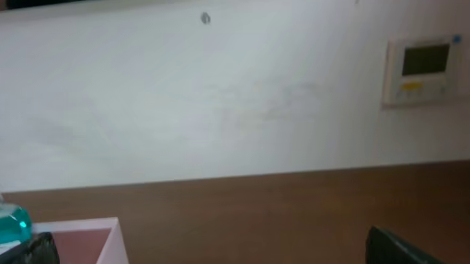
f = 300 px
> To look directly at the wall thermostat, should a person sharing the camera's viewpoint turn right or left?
Right.
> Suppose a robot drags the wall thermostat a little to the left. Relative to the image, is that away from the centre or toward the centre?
Toward the centre.
